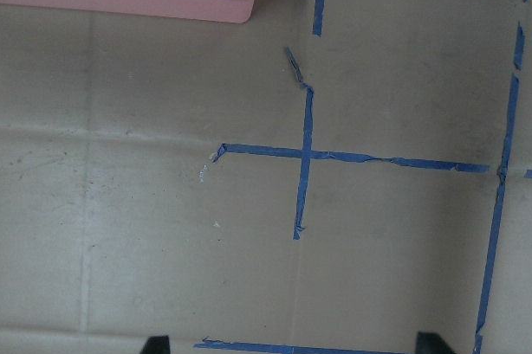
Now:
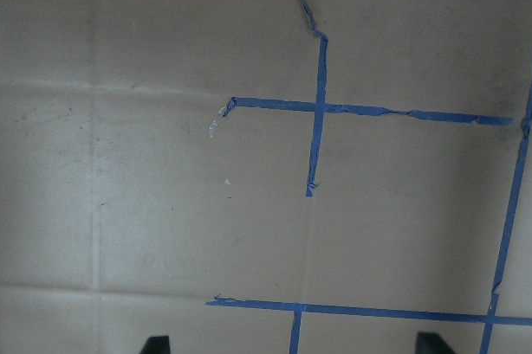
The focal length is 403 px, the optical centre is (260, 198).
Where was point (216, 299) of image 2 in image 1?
[204, 341]
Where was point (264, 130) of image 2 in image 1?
[253, 175]
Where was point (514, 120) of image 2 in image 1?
[490, 168]
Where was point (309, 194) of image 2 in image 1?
[297, 237]
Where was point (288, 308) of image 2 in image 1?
[275, 350]
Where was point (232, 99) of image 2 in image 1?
[222, 145]
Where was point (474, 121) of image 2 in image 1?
[453, 168]
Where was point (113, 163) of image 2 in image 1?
[106, 205]
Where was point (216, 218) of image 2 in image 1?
[205, 260]
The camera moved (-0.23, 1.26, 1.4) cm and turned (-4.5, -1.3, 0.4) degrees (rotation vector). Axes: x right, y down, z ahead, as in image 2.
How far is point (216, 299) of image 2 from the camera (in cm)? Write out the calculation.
In image 1: (204, 341)
Lens distortion: small
Corrected for the turn = (204, 341) rotated by (4.5, 1.3, -0.4) degrees = (215, 306)
Parallax in y = 306 - 299 = 7 px, too small to triangulate
Depth by eye ≈ 49.2 cm
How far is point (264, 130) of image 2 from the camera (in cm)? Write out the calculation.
In image 1: (253, 175)
Lens distortion: small
Corrected for the turn = (253, 175) rotated by (4.5, 1.3, -0.4) degrees = (262, 143)
Parallax in y = 143 - 130 = 13 px
Pixels from centre = 143 - 198 = -55 px
Depth = (focal length * move down - pixels from centre * move ahead) / parallax = (403 * 1.26 - (-55) * 1.4) / 13 = (507.78 - (-77)) / 13 = 584.78 / 13 = 45.0 cm
